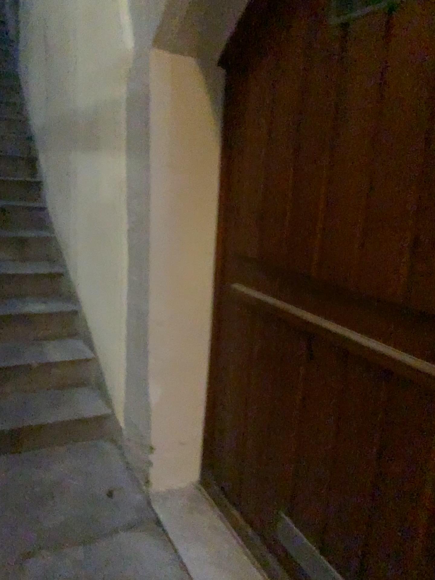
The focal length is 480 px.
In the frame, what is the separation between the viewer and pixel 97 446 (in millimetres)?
2279

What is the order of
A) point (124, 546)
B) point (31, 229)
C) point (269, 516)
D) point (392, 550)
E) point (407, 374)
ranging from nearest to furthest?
1. point (407, 374)
2. point (392, 550)
3. point (269, 516)
4. point (124, 546)
5. point (31, 229)

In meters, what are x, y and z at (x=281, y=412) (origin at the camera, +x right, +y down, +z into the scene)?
(0.20, 0.40, 1.49)

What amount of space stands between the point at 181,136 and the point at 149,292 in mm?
578

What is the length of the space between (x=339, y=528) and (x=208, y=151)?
1285 mm

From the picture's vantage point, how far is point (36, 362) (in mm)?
2578

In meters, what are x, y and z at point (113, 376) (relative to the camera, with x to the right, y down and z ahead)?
(-0.50, 0.44, 2.32)

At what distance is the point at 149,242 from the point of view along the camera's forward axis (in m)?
1.77

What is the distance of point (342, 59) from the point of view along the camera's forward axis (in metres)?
1.20

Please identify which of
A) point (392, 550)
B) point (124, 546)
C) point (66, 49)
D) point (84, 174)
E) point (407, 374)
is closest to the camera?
point (407, 374)

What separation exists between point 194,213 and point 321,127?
651mm

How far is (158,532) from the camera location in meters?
1.77

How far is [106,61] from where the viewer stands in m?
2.06

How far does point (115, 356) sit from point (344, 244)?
1.39 metres

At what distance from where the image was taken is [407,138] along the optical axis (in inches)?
41.1

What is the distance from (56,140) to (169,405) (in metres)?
2.03

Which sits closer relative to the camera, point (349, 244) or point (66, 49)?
point (349, 244)

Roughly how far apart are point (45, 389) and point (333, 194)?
6.19 ft

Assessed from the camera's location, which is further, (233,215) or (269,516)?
(233,215)

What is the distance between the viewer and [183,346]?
6.22 ft

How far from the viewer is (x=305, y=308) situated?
138cm

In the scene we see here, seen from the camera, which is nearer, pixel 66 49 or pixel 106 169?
pixel 106 169

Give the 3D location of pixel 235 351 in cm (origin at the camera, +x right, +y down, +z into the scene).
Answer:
(7, 24, 173)
